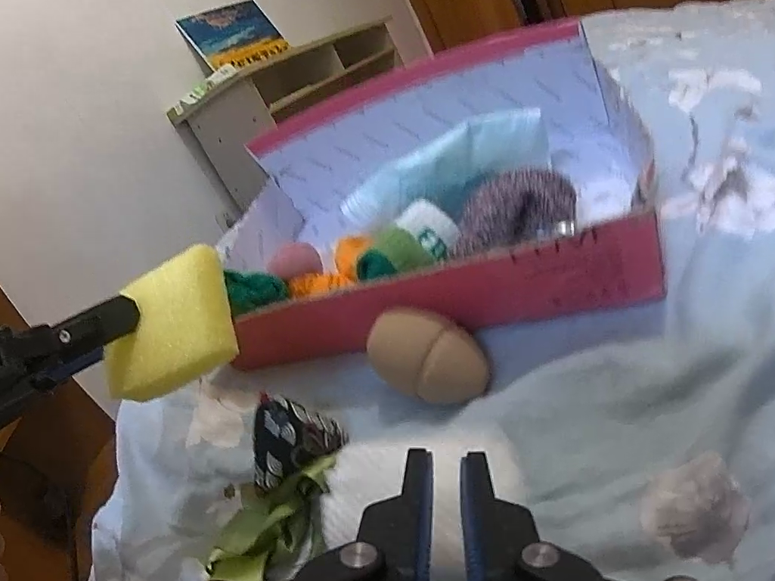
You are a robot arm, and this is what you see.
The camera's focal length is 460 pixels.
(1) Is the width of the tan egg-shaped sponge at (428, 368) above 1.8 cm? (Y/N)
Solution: Y.
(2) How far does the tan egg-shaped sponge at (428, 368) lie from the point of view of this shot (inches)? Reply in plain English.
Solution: Looking through the camera, the tan egg-shaped sponge at (428, 368) is about 7.8 in away.
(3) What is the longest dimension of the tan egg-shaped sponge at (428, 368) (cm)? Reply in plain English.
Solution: The estimated length of the tan egg-shaped sponge at (428, 368) is 5.8 cm.
